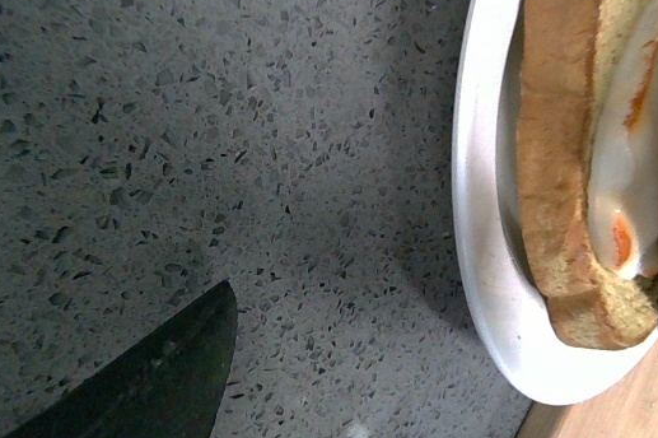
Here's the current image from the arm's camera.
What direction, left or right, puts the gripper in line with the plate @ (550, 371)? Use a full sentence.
Relative to the end effector, the plate falls on the right.
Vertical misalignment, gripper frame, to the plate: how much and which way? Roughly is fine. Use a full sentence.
In the tool frame, the up-or-down offset from the tool line to the plate is 2 inches down.
